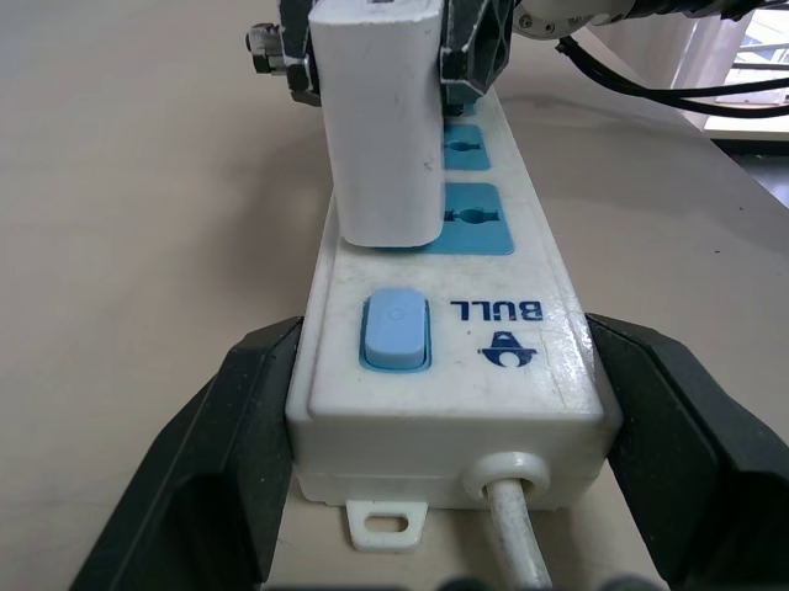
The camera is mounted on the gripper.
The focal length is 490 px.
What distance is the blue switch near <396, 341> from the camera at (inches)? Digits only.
3.4
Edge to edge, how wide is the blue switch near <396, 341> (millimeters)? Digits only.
12
